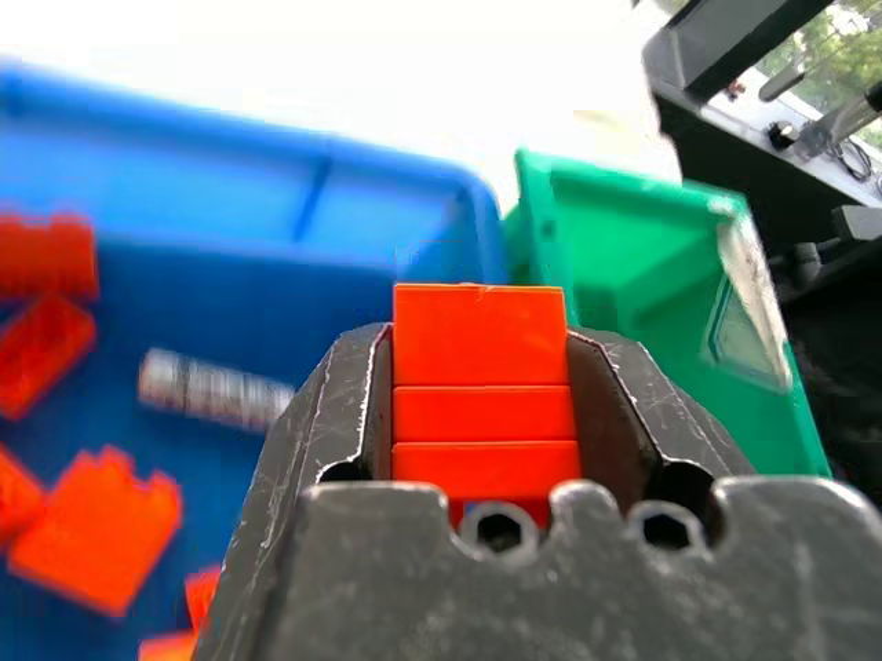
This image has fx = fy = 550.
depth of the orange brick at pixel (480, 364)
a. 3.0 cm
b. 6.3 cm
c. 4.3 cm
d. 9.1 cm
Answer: d
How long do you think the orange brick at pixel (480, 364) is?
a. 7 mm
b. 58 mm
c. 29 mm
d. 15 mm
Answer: c
